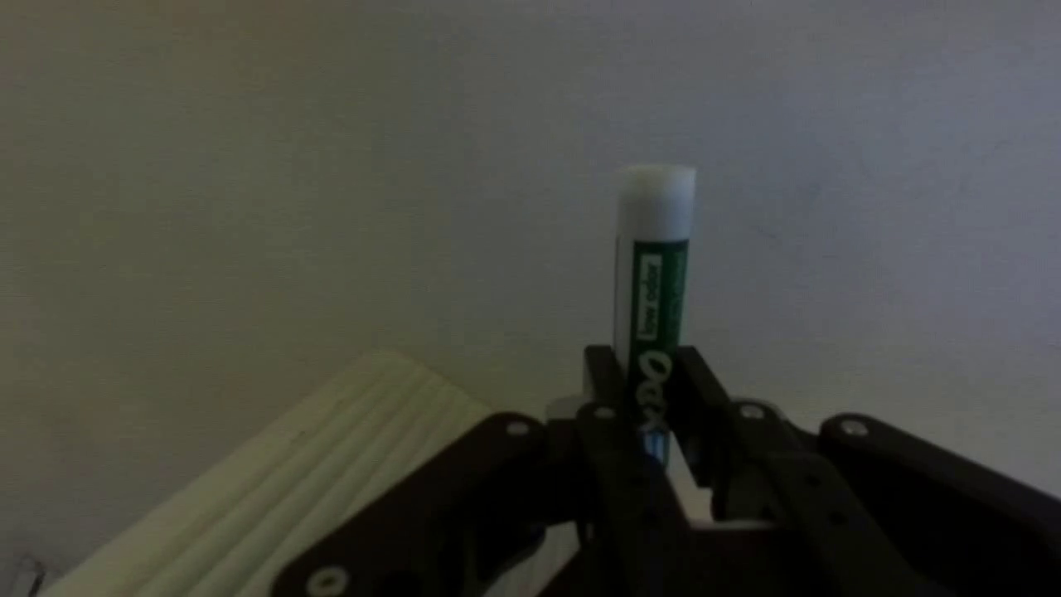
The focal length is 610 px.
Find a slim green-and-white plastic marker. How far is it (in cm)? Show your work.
Location: (657, 189)
Opposite edges: (615, 311), (682, 316)
Apparent span = sqrt((682 - 615)^2 + (316 - 311)^2) = 67 px
Actual span ≈ 1.7 cm
Distance from the camera = focal length * actual span / apparent span = 610 * 1.7 / 67 = 15.5 cm
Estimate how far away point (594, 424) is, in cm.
12.3
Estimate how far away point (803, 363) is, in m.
0.221
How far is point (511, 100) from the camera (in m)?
0.210
